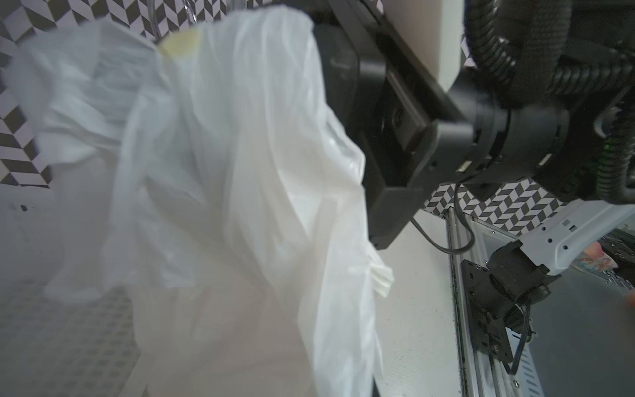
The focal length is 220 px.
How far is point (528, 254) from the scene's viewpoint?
0.35 metres

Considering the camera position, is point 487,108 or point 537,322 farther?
point 537,322

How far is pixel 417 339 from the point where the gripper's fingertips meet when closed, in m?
0.33

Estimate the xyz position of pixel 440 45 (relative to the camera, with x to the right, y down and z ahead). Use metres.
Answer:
(0.031, -0.045, 0.064)

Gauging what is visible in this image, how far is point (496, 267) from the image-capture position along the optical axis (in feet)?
1.27

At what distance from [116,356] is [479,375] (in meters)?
0.49

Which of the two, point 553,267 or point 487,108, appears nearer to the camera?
point 487,108

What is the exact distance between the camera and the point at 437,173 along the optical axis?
0.07 meters

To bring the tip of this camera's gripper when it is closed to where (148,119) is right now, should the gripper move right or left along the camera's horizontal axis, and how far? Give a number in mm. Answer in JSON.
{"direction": "left", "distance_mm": 43}

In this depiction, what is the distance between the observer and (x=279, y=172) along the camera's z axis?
0.05 meters

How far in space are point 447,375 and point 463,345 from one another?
2.58 inches

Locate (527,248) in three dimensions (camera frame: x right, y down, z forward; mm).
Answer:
(315, 58, 357)

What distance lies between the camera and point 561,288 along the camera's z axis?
0.51 meters

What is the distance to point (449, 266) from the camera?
0.49 m

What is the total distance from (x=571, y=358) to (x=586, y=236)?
9.41 inches

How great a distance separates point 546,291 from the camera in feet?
1.10

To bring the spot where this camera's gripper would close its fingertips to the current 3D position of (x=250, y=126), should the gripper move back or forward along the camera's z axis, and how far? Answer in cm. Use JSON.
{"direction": "back", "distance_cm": 4.6}

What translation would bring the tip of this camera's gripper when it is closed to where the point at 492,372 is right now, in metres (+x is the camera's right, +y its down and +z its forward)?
(0.256, 0.192, 0.258)

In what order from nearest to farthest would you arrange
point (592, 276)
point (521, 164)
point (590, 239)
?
point (521, 164), point (590, 239), point (592, 276)

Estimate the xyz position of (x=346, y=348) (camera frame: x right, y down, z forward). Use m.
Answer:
(0.004, 0.036, 0.061)

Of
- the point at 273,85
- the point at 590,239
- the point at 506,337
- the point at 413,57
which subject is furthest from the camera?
the point at 506,337

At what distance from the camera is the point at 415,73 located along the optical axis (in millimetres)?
71

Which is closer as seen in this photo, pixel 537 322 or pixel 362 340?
pixel 362 340

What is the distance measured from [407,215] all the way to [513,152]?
7.2cm

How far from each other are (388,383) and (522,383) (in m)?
0.23

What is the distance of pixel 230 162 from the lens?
0.05 meters

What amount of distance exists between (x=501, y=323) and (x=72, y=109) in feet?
1.80
